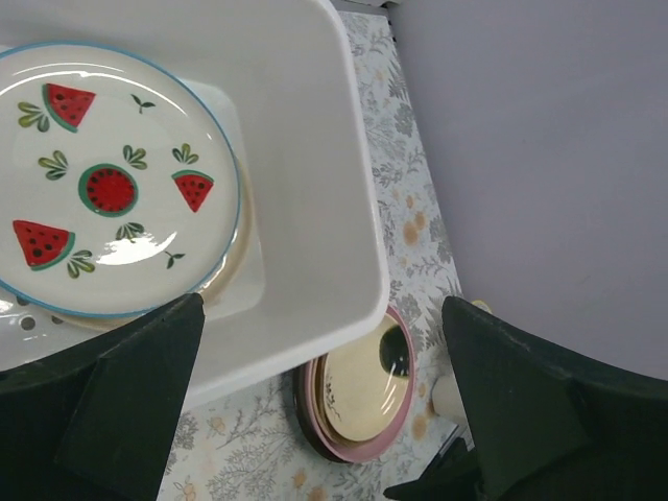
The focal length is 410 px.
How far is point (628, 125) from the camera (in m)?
0.565
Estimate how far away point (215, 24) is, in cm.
32.9
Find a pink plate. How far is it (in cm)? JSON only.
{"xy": [367, 451], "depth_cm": 49.4}
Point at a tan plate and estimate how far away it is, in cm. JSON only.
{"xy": [214, 286], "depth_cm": 37.0}
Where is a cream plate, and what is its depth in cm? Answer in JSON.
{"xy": [121, 183], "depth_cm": 32.3}
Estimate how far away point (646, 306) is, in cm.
61.9
